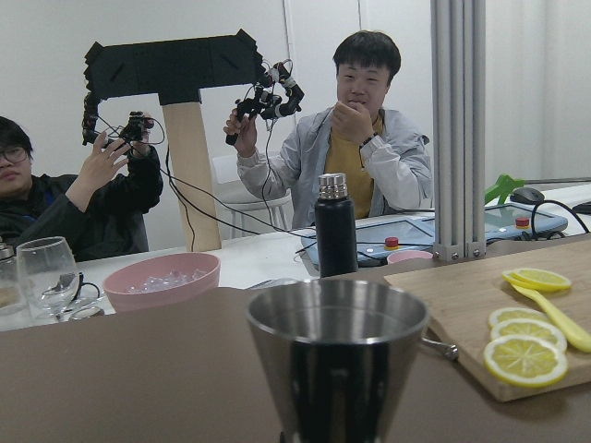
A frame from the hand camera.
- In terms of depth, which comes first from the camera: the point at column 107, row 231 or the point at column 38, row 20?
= point at column 107, row 231
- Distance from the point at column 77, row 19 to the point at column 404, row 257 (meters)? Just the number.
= 2.19
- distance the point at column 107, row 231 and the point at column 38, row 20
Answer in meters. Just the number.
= 1.42
